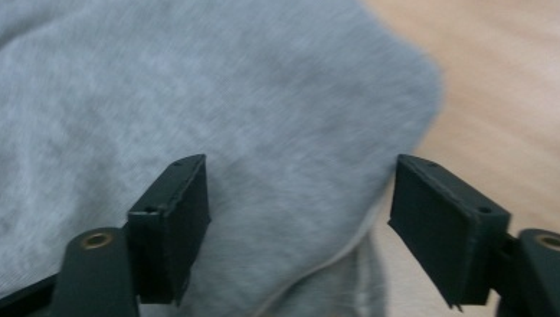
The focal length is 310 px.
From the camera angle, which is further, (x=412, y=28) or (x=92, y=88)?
(x=412, y=28)

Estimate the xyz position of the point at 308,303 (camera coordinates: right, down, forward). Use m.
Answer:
(0.010, 0.053, 0.114)

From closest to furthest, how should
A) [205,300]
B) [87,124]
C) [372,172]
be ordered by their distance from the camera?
1. [205,300]
2. [372,172]
3. [87,124]

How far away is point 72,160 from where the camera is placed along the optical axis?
0.130m

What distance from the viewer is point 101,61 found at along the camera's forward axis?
15.6 cm

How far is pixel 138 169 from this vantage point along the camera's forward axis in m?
0.128

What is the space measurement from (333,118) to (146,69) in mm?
97

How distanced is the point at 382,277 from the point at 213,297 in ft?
0.256

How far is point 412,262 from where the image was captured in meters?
0.146

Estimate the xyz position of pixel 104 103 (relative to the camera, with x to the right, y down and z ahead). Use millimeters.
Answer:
(-84, -26, 146)

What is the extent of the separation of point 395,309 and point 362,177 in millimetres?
65

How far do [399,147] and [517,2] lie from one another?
175 millimetres

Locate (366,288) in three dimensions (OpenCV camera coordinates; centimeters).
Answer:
(3.4, 5.1, 12.4)

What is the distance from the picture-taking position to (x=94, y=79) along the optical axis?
5.96 inches

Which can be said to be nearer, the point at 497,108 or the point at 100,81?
the point at 100,81

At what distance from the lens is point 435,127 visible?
173mm

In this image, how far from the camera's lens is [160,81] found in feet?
0.497

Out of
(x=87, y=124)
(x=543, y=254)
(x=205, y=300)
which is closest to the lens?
(x=543, y=254)

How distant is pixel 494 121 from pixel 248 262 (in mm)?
159

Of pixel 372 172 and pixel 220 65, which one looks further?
pixel 220 65

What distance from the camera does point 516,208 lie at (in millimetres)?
158

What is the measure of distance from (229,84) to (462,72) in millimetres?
140

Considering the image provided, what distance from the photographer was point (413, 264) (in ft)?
0.477
